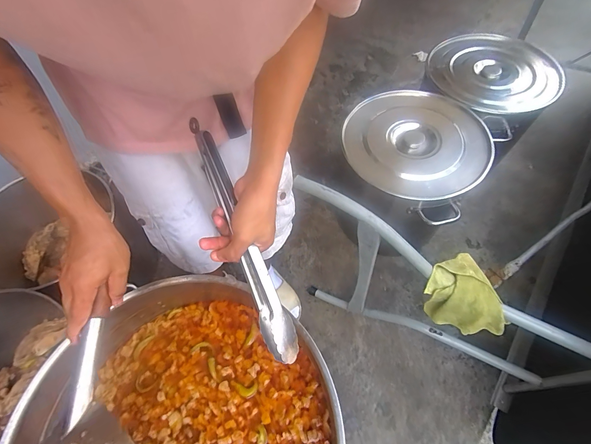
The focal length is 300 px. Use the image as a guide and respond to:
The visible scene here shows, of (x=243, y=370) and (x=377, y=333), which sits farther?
(x=377, y=333)

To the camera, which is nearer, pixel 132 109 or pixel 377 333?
pixel 132 109

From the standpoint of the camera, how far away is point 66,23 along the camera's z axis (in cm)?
22.2

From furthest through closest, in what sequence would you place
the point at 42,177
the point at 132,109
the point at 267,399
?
the point at 267,399, the point at 132,109, the point at 42,177

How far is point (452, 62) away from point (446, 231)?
0.647 m

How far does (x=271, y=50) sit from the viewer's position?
28.4cm

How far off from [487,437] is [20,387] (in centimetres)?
143.3

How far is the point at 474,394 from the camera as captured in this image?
1004mm

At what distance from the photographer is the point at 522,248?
121.1 centimetres

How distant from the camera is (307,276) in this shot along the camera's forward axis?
1.206m

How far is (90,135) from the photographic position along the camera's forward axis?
1.635ft

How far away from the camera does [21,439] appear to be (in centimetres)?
50.3

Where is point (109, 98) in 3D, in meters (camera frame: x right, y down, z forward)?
(-0.275, -0.183, 0.444)

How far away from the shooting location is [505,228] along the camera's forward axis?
4.223 ft

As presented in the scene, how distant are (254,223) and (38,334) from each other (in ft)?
3.031

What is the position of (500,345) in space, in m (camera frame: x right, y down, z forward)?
(0.723, 0.435, 1.071)

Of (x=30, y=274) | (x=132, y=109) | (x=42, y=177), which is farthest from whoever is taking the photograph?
(x=30, y=274)

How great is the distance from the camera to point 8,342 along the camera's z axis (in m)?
0.861

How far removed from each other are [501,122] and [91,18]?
1.188 m

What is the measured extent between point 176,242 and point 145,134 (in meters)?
0.286

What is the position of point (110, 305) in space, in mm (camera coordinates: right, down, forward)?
(-272, 122, 442)

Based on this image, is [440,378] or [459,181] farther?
[440,378]

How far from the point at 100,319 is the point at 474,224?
134.9 cm
